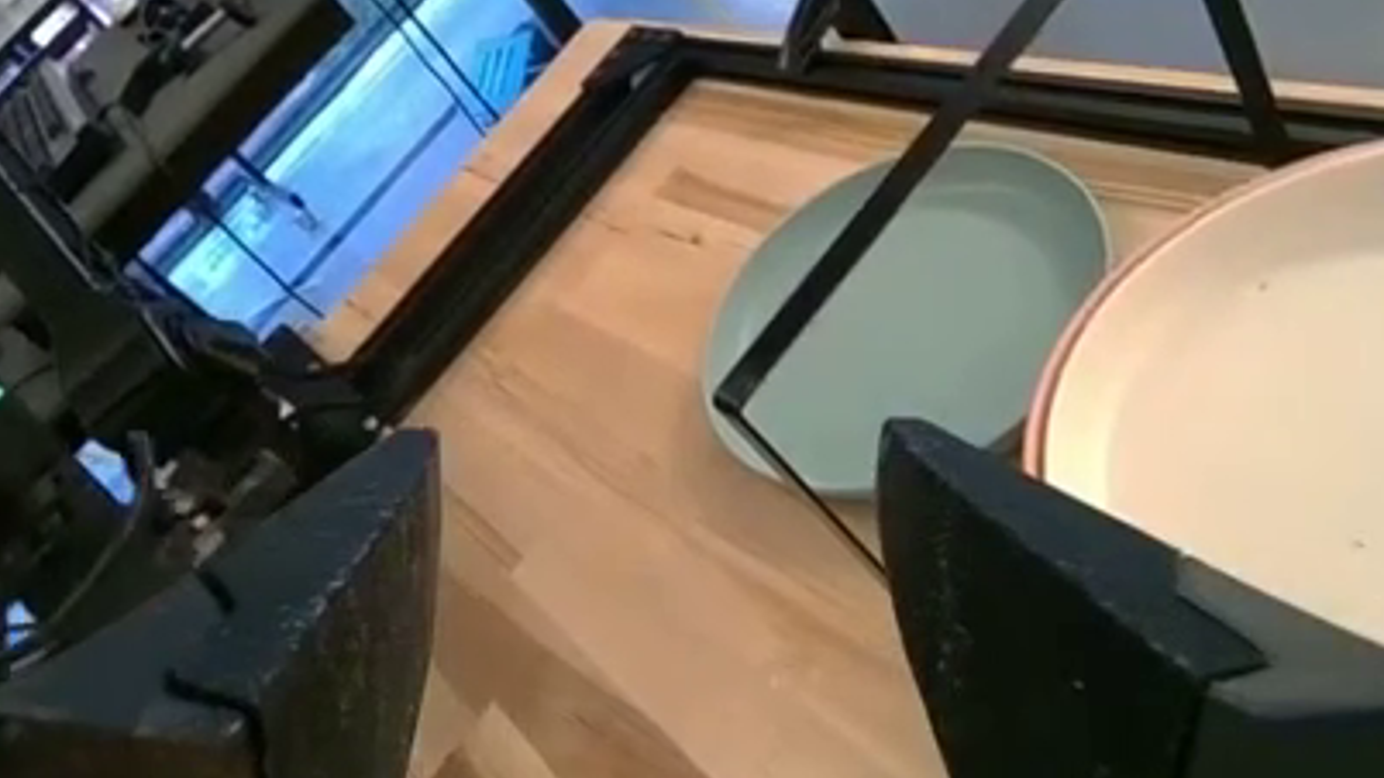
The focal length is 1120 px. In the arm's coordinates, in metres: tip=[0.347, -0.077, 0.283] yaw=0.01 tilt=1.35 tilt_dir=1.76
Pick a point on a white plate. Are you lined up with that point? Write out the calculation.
White plate: at (1361, 418)
Spot straight below the gripper: below the image
Gap right in the image: about 0.088 m
Gap up in the image: about 0.155 m
Image right, in the arm's axes = (cos(yaw), sin(yaw)) = (cos(0.01), sin(0.01)) = (1.000, 0.010)
Image up, in the arm's axes = (-sin(yaw), cos(yaw)) = (-0.010, 1.000)
Move = gap right * image right + gap up * image up = 0.088 * (1.000, 0.010) + 0.155 * (-0.010, 1.000) = (0.086, 0.156) m
Goal = tip + move = (0.347, -0.077) + (0.086, 0.156) = (0.433, 0.079) m
Distance to move = sqrt(0.086^2 + 0.156^2) = 0.178 m
Lined up (within 0.02 m)? 0.178 >= 0.02, so no
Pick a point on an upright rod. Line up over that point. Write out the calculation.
Upright rod: at (852, 249)
Spot straight below the gripper: below the image
Gap right in the image: about -0.002 m
Gap up in the image: about 0.162 m
Image right, in the arm's axes = (cos(yaw), sin(yaw)) = (cos(0.01), sin(0.01)) = (1.000, 0.010)
Image up, in the arm's axes = (-sin(yaw), cos(yaw)) = (-0.010, 1.000)
Move = gap right * image right + gap up * image up = -0.002 * (1.000, 0.010) + 0.162 * (-0.010, 1.000) = (-0.004, 0.162) m
Goal = tip + move = (0.347, -0.077) + (-0.004, 0.162) = (0.343, 0.085) m
Distance to move = sqrt((-0.004)^2 + 0.162^2) = 0.162 m
Lined up to begin with (within 0.02 m)? 0.162 >= 0.02, so no
